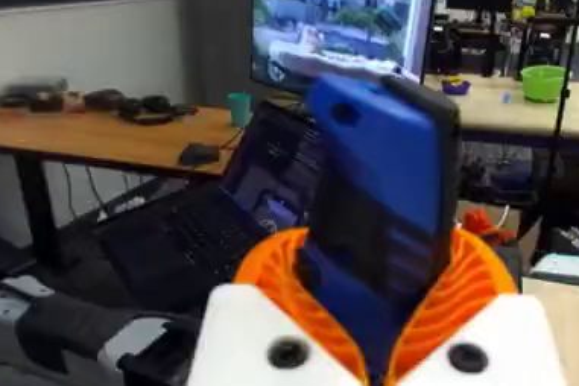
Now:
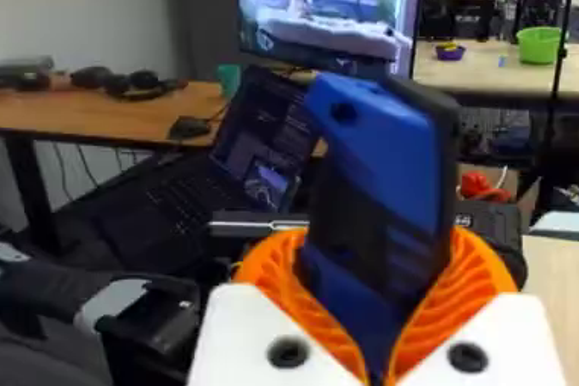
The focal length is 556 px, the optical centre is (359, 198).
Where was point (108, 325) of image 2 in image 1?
[130, 363]
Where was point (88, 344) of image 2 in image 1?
[110, 380]
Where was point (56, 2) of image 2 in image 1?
[73, 24]
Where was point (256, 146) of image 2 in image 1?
[265, 180]
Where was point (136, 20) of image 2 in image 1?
[149, 43]
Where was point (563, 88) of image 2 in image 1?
[565, 127]
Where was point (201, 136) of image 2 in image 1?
[211, 163]
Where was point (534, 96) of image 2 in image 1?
[536, 133]
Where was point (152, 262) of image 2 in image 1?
[161, 291]
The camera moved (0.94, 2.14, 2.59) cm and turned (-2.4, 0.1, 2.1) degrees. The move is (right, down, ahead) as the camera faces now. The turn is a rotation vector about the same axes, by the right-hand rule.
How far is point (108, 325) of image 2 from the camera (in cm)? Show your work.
Same point in image 1: (130, 363)
Lens distortion: small
With the camera's turn undone = (130, 363) rotated by (2.4, -0.1, -2.1) degrees = (137, 346)
Shift in x = 137 - 108 = 29 px
Pixels from centre = 137 - 359 = -222 px
Depth = (focal length * move right - pixels from centre * move ahead) / shift = (556 * 0.94 - (-222) * 2.59) / 29 = (522.64 - (-574.98)) / 29 = 1097.62 / 29 = 37.8 cm
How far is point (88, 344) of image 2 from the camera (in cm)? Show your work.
Same point in image 1: (110, 380)
Lens distortion: small
With the camera's turn undone = (110, 380) rotated by (2.4, -0.1, -2.1) degrees = (118, 364)
Shift in x = 118 - 88 = 30 px
Pixels from centre = 118 - 359 = -241 px
Depth = (focal length * move right - pixels from centre * move ahead) / shift = (556 * 0.94 - (-241) * 2.59) / 30 = (522.64 - (-624.19)) / 30 = 1146.83 / 30 = 38.2 cm
